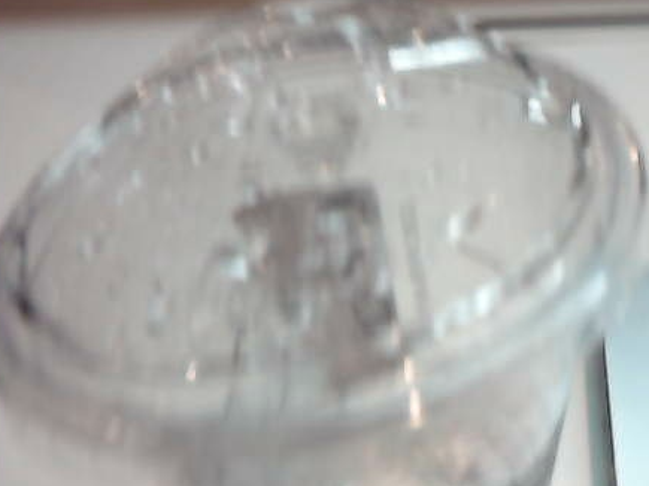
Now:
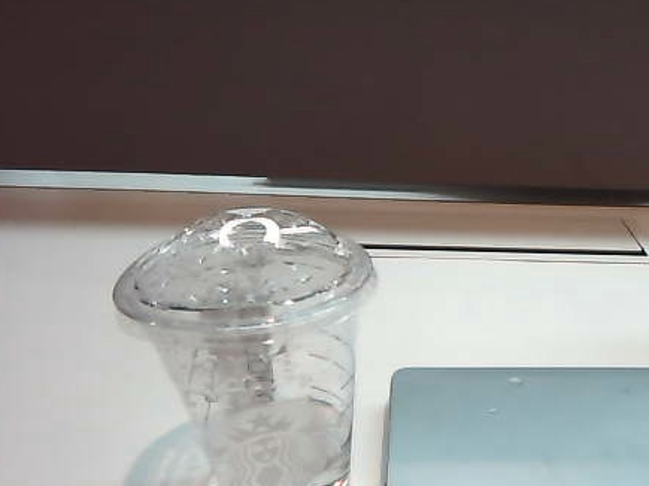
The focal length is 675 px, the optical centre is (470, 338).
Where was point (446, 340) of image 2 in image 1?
out of view
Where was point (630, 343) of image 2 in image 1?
out of view
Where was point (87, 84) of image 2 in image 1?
out of view
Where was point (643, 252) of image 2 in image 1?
out of view
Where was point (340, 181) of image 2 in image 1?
out of view
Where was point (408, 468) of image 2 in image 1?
out of view
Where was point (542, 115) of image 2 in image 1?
out of view
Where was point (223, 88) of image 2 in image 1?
out of view
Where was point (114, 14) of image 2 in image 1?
out of view
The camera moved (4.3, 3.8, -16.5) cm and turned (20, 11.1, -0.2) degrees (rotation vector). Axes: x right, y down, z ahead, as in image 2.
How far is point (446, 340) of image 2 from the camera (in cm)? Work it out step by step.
Match in image 1: out of view, so can't triangulate
Depth ~ 46.4 cm
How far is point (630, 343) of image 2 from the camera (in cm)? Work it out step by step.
Match in image 1: out of view, so can't triangulate
Depth ~ 47.5 cm
